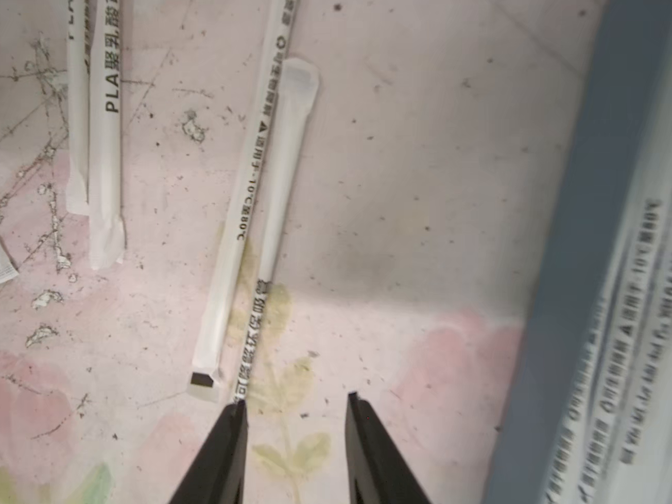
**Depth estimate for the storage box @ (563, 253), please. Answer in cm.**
14.0 centimetres.

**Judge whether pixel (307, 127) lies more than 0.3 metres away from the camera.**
Nope.

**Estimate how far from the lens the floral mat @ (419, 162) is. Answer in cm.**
13.9 centimetres.

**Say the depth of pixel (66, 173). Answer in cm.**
14.2 centimetres.

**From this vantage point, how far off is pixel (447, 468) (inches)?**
6.6 inches.

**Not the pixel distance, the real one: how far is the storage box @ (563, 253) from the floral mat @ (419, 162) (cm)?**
6.0 centimetres.

